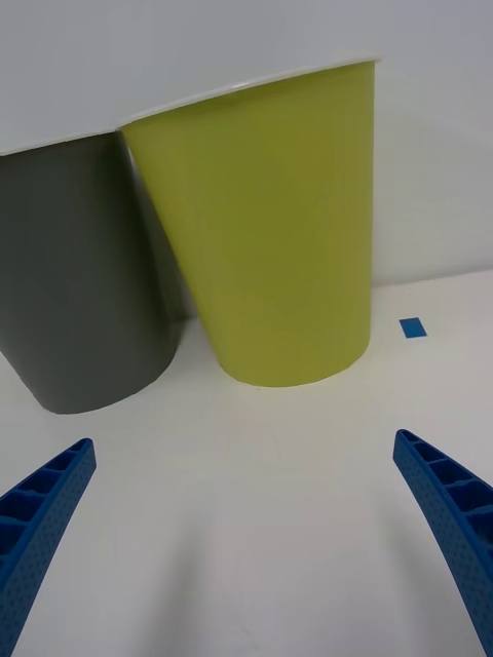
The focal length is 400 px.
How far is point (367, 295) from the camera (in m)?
0.35
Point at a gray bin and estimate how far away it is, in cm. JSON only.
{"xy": [83, 288], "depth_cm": 33.2}
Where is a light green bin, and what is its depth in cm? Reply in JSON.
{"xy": [278, 227], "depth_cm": 27.7}
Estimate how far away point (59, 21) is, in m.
0.36
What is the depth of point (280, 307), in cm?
31.2
